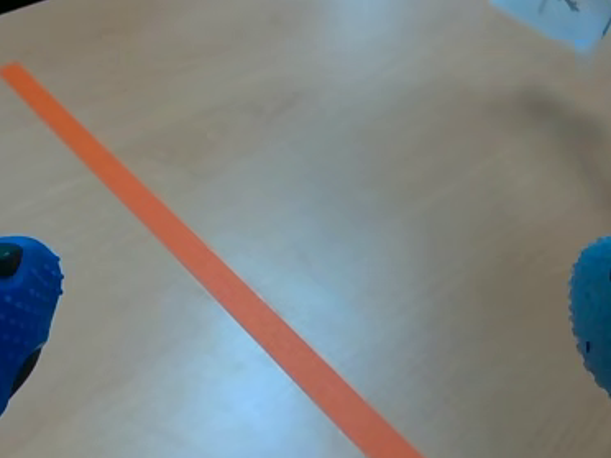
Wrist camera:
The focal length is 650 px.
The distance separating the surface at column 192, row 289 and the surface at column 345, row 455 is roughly 5.1 inches.
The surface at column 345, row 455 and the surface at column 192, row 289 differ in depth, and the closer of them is the surface at column 345, row 455.
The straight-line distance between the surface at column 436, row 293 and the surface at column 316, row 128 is 6.7 inches.
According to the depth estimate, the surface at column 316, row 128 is 19.1 inches from the camera.
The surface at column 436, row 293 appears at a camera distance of 14.7 inches.
